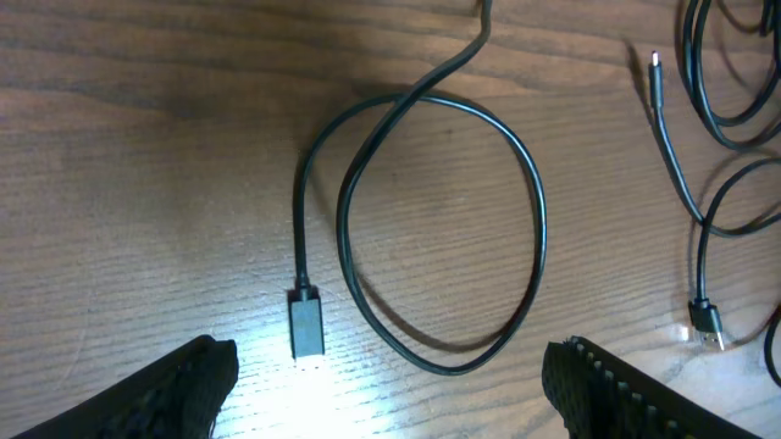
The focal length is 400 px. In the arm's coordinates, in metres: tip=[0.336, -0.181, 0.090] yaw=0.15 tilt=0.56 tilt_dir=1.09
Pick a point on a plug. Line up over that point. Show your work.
Plug: at (703, 311)
Going straight down, the gripper lands at: (319, 288)
Offset right in the picture ≈ 0.261 m
Offset up in the picture ≈ -0.030 m
Picture right, in the arm's axes = (cos(yaw), sin(yaw)) = (cos(0.15), sin(0.15)) = (0.989, 0.149)
Picture up, in the arm's axes = (-sin(yaw), cos(yaw)) = (-0.149, 0.989)
Move = offset right × picture right + offset up × picture up = 0.261 × (0.989, 0.149) + (-0.030) × (-0.149, 0.989) = (0.263, 0.009) m
Target = tip + move = (0.336, -0.181) + (0.263, 0.009) = (0.599, -0.172) m
Distance to move = √(0.263² + 0.009²) = 0.263 m
Already lined up (within 0.02 m)? 0.263 ≥ 0.02, so no
